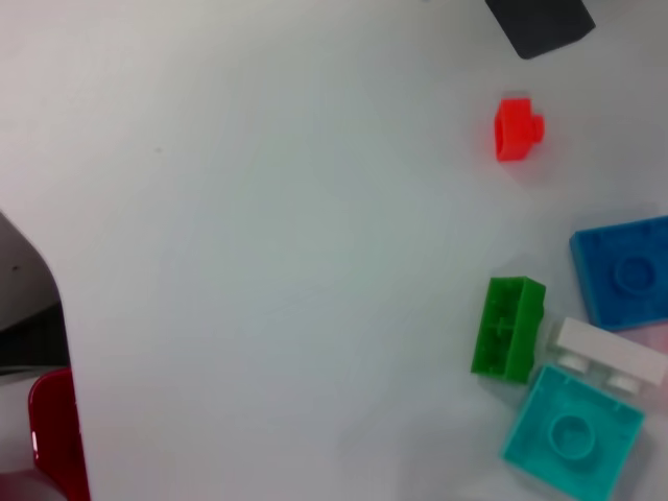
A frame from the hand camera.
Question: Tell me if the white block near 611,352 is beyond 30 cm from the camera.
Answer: no

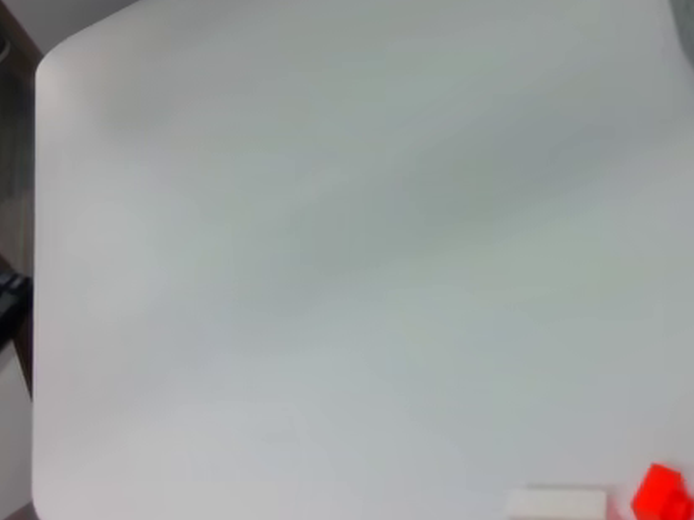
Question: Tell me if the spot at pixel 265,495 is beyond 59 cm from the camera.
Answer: no

